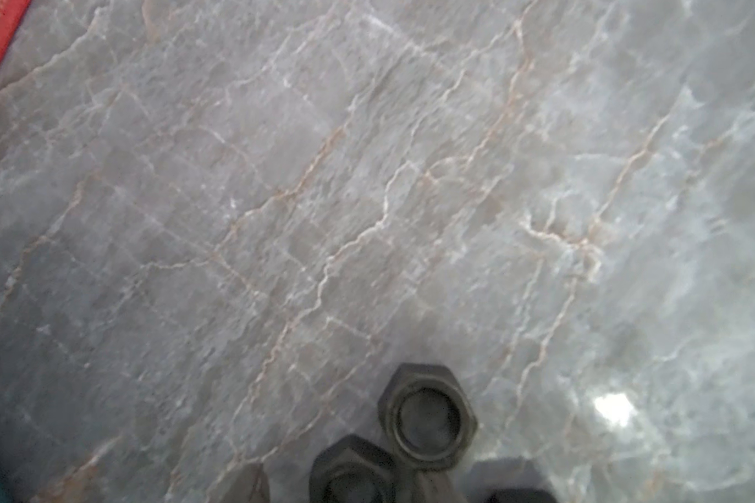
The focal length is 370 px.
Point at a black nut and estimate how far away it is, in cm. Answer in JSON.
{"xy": [354, 470], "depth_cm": 9.2}
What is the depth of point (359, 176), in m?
0.100
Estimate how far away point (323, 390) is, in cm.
10.1
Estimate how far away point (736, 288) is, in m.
0.091
